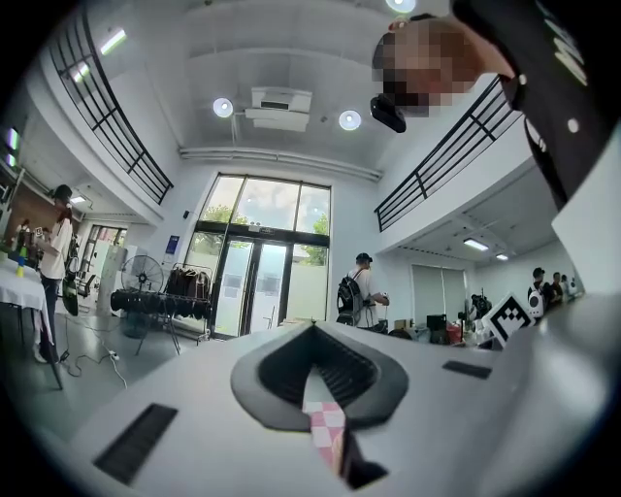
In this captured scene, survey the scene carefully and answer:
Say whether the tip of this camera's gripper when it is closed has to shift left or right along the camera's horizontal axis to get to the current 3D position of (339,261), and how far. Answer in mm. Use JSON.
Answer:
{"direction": "right", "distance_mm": 634}

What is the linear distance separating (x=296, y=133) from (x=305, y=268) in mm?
4008

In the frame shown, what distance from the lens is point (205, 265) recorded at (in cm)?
302.1

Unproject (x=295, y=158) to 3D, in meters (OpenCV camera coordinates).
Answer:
(-0.455, -2.503, 3.685)

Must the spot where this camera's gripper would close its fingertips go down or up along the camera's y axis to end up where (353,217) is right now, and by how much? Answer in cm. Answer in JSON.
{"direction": "up", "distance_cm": 87.6}

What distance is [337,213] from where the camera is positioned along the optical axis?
12.443ft

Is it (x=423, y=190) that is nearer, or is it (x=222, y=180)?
(x=423, y=190)

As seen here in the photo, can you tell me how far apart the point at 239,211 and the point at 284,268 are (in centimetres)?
196.1

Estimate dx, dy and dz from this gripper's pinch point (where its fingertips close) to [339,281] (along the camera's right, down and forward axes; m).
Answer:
(0.612, 0.714, 3.113)

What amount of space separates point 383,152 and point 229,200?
4504mm

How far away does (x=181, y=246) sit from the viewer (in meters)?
2.748

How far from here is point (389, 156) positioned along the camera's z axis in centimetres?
338.8

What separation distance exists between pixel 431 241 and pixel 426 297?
5.474ft

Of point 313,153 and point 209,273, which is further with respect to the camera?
point 313,153

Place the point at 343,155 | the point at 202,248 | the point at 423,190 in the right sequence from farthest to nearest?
the point at 343,155 > the point at 202,248 > the point at 423,190

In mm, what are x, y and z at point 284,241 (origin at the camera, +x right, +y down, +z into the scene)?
(-653, -169, 3486)

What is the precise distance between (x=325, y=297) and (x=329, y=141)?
4545 mm

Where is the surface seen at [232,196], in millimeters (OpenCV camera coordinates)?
(-2226, -1453, 3676)

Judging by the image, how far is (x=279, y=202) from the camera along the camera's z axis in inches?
151.81

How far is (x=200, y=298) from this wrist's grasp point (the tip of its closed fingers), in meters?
3.313

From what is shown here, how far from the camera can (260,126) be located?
310.0 cm

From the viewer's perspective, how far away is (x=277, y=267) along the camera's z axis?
3.307 meters

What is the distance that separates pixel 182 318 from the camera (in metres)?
2.497

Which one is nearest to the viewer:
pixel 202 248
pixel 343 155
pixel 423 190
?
pixel 423 190

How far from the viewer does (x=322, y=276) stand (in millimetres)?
3417

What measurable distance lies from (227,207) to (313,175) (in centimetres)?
259.4
